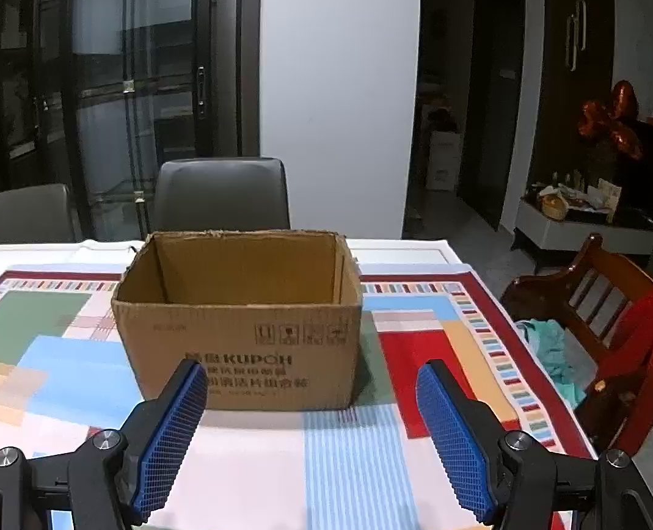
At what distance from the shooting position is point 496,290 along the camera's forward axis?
198.8cm

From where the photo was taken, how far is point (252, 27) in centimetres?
115.3

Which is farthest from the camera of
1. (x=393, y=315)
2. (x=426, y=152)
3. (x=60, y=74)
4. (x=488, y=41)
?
(x=426, y=152)

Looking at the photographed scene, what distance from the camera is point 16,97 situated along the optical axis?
1.424 m

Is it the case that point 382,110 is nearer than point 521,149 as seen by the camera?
Yes

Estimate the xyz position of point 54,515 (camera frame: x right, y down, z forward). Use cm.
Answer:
(-25.5, 24.0, 22.6)

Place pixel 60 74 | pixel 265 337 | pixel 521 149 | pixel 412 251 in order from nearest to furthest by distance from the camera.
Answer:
pixel 265 337 < pixel 412 251 < pixel 60 74 < pixel 521 149

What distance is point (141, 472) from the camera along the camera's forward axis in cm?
6.7

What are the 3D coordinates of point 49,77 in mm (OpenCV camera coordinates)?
(-1289, -884, 1247)

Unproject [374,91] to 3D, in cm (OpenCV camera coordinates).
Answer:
(18.2, -64.5, 129.6)

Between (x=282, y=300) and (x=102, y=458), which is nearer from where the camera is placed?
(x=102, y=458)

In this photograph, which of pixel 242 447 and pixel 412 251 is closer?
pixel 242 447

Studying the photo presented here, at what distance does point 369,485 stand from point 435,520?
7.3 cm

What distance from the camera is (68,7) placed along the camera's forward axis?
1061 millimetres

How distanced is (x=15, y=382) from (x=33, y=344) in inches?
3.39

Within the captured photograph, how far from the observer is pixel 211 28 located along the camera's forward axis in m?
1.209

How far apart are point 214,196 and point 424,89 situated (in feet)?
10.833

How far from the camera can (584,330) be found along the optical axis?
68.4 cm

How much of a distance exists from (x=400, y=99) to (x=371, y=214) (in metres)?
0.483

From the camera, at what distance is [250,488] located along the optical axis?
0.981ft

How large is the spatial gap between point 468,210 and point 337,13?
7.765 feet

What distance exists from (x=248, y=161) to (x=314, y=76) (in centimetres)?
52.5

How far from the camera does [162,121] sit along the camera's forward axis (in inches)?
55.12
